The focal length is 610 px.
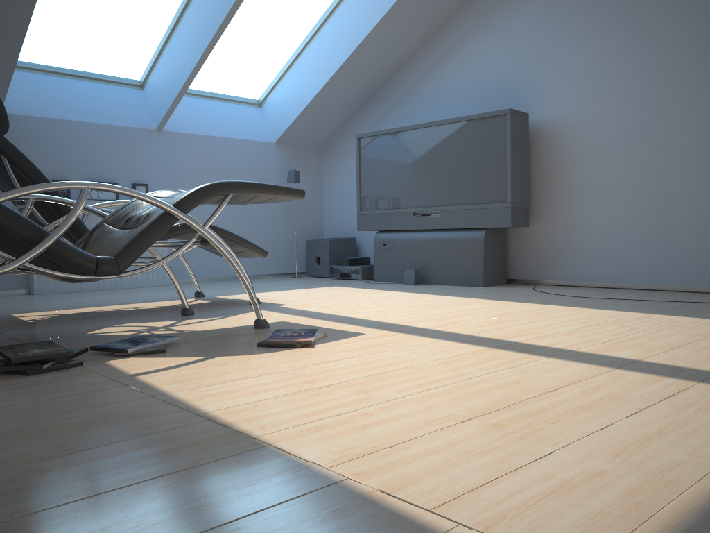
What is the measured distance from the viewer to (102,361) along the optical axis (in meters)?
2.21

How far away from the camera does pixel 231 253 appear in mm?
3979

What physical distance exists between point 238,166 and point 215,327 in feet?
12.6

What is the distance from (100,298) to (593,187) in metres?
3.95

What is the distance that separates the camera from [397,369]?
2.00 m

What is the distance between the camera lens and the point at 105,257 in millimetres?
2530

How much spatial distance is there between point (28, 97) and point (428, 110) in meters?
3.62

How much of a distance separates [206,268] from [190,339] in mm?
3728

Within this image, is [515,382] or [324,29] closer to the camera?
[515,382]

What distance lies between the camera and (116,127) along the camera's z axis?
5.67 meters

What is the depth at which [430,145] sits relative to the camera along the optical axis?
18.0 ft

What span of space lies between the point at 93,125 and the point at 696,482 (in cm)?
560

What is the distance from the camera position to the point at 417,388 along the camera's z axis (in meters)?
1.74

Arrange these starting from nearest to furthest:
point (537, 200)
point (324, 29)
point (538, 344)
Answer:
point (538, 344) → point (537, 200) → point (324, 29)

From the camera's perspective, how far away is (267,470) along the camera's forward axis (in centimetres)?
115

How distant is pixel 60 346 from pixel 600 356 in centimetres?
191

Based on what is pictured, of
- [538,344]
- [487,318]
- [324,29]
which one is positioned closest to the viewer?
[538,344]

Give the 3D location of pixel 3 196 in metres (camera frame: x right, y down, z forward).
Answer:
(-1.27, -0.25, 2.22)

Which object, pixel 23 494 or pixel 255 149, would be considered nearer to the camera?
pixel 23 494

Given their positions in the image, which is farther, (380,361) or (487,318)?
(487,318)

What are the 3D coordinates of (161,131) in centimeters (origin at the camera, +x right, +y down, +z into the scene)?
(-188, -131, 596)

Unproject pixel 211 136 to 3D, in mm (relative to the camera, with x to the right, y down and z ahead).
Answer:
(-1474, -1339, 6331)

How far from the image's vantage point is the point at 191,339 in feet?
8.84
